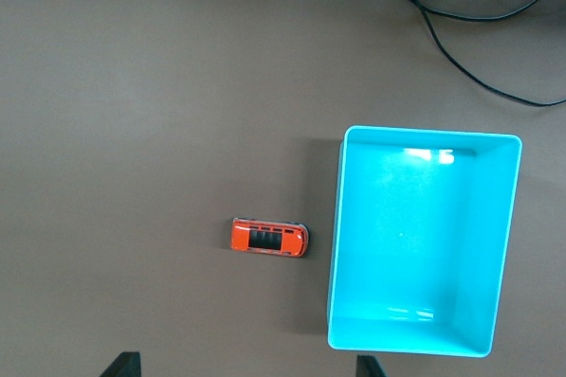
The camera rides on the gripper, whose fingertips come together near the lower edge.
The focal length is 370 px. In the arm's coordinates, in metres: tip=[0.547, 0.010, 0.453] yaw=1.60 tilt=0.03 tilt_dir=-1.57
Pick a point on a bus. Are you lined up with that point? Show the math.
Bus: at (269, 238)
Going straight down, the gripper lands at: (274, 237)
Offset right in the picture ≈ -0.008 m
Offset up in the picture ≈ -0.001 m
Picture right, in the arm's axes = (cos(yaw), sin(yaw)) = (cos(1.60), sin(1.60)) = (-0.029, 1.000)
Picture up, in the arm's axes = (-sin(yaw), cos(yaw)) = (-1.000, -0.029)
Move = offset right × picture right + offset up × picture up = -0.008 × (-0.029, 1.000) + (-0.001) × (-1.000, -0.029) = (0.001, -0.008) m
Target = tip + move = (0.547, 0.010) + (0.001, -0.008) = (0.548, 0.002) m
Distance to move = √(0.001² + (-0.008)²) = 0.008 m
Lined up (within 0.02 m)? 0.008 < 0.02, so yes
